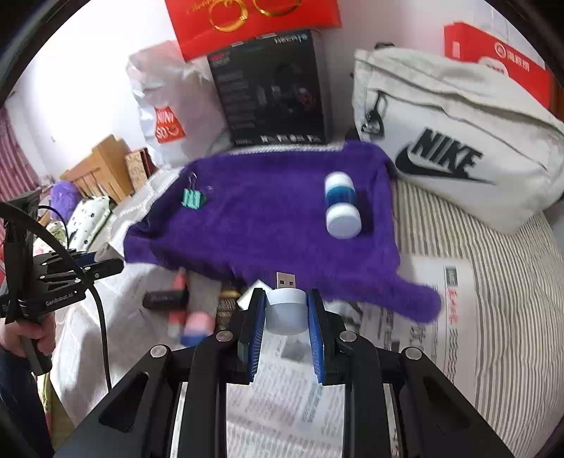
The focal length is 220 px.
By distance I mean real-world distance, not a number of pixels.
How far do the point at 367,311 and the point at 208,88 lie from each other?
0.48 meters

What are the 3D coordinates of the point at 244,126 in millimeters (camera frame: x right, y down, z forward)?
(-89, -238, 407)

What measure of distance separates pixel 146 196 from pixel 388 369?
51.6 cm

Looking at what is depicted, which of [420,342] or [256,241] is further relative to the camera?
[256,241]

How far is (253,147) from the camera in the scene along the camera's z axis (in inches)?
17.34

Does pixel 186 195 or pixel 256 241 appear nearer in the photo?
pixel 256 241

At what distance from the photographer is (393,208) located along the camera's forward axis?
0.819 feet

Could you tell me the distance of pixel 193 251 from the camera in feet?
0.69

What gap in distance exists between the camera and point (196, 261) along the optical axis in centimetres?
21.3

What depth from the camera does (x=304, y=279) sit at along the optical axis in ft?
0.57

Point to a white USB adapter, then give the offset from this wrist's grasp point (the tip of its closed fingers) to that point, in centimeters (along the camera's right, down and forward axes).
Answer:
(286,310), offset (-0.1, 0.0, -2.0)

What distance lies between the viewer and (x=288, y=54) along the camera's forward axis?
0.27 m

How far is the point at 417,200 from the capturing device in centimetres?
25.2

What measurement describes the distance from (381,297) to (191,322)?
0.17 metres

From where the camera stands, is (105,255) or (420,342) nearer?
(420,342)

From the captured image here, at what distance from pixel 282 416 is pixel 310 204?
23.4cm

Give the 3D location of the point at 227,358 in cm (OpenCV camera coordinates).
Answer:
(-2.1, 4.2, 6.6)

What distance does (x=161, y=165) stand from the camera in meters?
0.47
